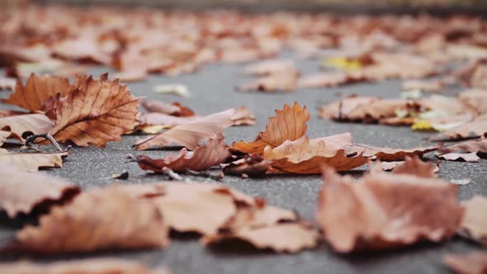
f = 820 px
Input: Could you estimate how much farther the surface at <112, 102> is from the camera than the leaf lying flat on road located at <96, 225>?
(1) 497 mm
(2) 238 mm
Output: (2) 238 mm
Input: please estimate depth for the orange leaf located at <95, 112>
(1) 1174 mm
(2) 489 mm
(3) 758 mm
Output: (3) 758 mm
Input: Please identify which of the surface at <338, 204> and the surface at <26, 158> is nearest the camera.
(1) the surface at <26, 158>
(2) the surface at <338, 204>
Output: (2) the surface at <338, 204>
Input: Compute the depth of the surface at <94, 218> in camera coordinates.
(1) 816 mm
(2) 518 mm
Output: (2) 518 mm
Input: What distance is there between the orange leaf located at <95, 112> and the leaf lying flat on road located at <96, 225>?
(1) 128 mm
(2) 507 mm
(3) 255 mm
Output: (3) 255 mm
